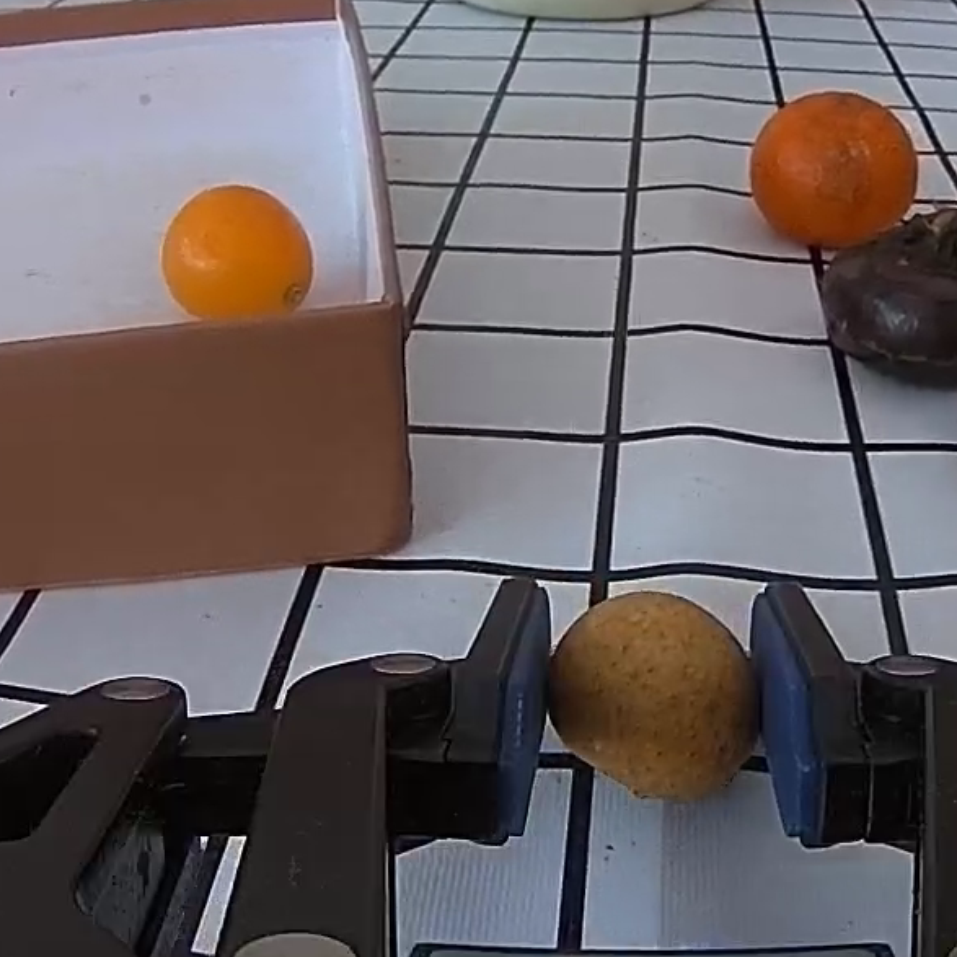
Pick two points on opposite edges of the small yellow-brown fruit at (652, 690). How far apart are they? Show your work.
Real span ≈ 2.5 cm
Endpoints: (652, 590), (652, 799)
Apparent span = 799 - 590 = 209 px
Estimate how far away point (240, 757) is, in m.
0.089
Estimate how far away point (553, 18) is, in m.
0.489
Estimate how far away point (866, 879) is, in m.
0.143
